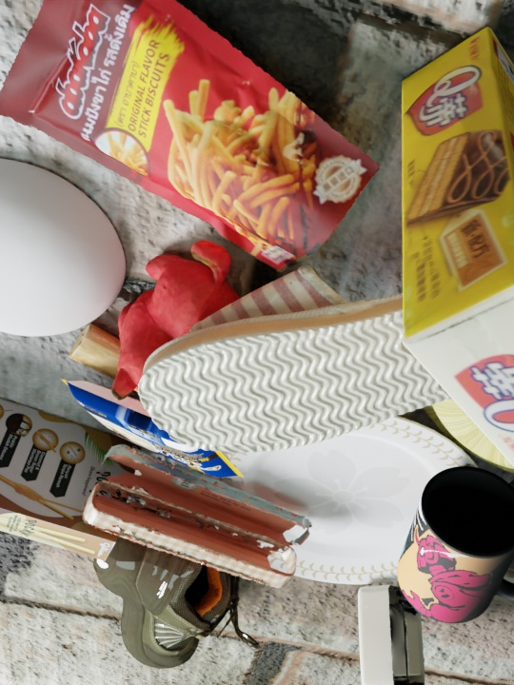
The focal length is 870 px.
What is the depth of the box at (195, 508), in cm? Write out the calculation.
Edges: (93, 489), (296, 564)
Real span parallel to the image plane ≈ 17.7 cm
Span in the image = √((296 - 93)² + (564 - 489)²) = 216 px
Distance = focal length × real span / span in the image = 870 × 17.7 / 216 = 71.3 cm
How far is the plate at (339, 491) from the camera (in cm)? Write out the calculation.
Edges: (254, 493), (455, 443)
Real span parallel to the image plane ≈ 17.6 cm
Span in the image = √((455 - 254)² + (493 - 443)²) = 207 px
Distance = focal length × real span / span in the image = 870 × 17.6 / 207 = 74.0 cm
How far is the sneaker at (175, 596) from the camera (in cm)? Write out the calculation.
Edges: (98, 579), (238, 579)
Real span parallel to the image plane ≈ 13.2 cm
Span in the image = 238 - 98 = 140 px
Distance = focal length × real span / span in the image = 870 × 13.2 / 140 = 82.0 cm
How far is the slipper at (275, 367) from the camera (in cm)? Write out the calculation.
Edges: (140, 402), (419, 361)
Real span parallel to the image plane ≈ 18.4 cm
Span in the image = √((419 - 140)² + (402 - 361)²) = 282 px
Distance = focal length × real span / span in the image = 870 × 18.4 / 282 = 56.8 cm
